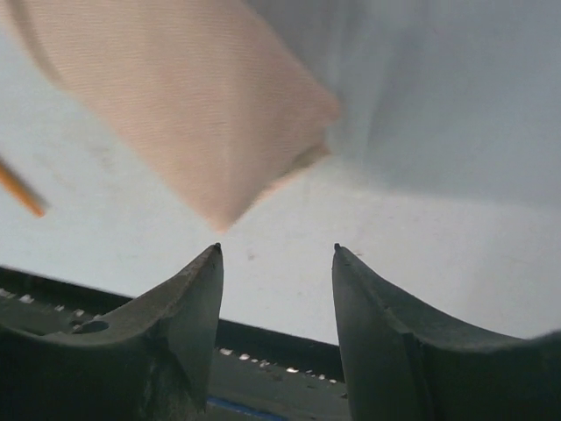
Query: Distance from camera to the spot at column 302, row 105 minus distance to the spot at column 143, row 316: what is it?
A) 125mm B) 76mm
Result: B
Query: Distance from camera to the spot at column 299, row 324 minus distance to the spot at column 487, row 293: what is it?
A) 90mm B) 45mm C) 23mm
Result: B
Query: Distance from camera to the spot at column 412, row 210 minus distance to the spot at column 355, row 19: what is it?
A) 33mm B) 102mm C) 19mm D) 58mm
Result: A
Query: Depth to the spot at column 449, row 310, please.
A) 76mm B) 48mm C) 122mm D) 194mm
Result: D
